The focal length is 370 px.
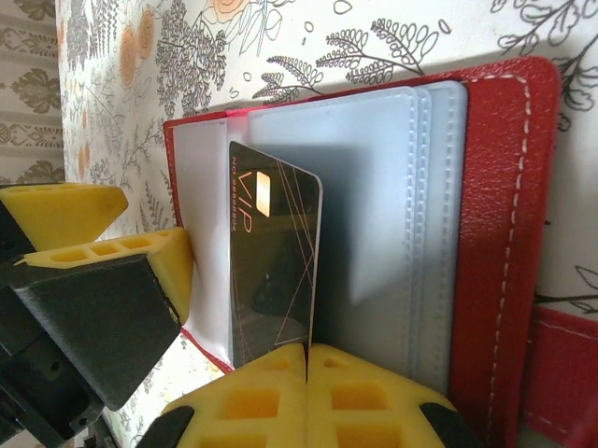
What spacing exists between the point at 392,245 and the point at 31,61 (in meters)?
0.693

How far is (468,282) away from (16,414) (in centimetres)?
14.8

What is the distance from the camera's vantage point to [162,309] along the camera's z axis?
0.135 m

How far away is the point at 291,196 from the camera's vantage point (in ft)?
0.295

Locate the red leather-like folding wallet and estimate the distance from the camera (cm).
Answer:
(496, 233), 6.4 cm

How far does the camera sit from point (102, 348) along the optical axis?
12.1 centimetres

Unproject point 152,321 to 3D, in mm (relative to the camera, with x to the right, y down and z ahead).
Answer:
(-55, 36, 133)

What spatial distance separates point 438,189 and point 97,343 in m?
0.116

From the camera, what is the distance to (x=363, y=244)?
8.4cm

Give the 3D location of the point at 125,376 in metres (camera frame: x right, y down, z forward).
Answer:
(-0.063, 0.055, 0.130)

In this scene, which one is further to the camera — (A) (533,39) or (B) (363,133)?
(B) (363,133)

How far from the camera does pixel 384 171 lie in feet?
0.258

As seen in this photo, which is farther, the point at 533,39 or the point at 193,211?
the point at 193,211

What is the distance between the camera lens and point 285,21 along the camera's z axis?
112 millimetres

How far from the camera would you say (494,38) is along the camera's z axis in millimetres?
65

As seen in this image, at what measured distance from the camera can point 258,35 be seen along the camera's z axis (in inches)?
4.89

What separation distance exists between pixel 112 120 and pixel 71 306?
0.223 metres

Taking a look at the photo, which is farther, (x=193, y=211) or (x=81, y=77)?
(x=81, y=77)
